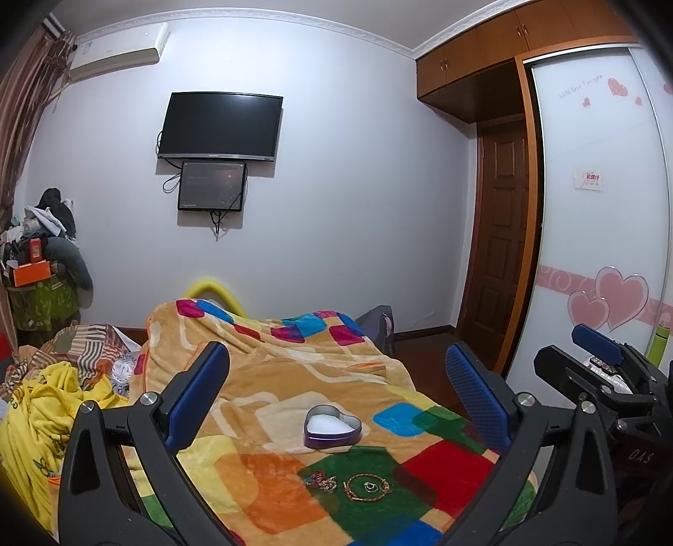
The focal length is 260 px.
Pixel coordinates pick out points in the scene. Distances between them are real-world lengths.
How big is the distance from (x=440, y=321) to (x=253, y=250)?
174.0 cm

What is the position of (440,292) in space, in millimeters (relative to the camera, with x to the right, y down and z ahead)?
(917, 196, 2163)

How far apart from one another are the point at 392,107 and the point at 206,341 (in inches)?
75.07

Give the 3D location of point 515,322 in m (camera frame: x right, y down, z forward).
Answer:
(0.881, 0.255, 1.041)

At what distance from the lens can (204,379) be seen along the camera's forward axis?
0.085 m

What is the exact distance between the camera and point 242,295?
1540 millimetres

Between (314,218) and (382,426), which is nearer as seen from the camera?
(382,426)

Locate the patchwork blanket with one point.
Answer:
(269, 378)

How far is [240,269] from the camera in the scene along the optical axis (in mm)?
1507

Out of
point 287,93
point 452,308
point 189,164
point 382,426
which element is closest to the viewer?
point 382,426

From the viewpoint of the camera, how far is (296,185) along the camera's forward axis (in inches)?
60.11

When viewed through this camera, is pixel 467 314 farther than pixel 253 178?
Yes

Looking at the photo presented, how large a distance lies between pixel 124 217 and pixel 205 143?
0.676 metres

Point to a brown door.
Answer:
(500, 251)

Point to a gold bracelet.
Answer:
(367, 487)

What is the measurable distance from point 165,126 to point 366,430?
1681mm

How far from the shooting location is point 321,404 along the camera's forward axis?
0.442m

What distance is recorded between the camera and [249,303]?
5.145ft

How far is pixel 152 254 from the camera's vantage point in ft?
4.183

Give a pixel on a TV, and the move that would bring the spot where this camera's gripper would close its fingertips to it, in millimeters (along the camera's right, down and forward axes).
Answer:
(221, 125), offset (-664, -870, 1084)

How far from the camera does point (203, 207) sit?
1284 mm

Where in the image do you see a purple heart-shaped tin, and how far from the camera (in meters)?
[332, 426], 0.393 meters
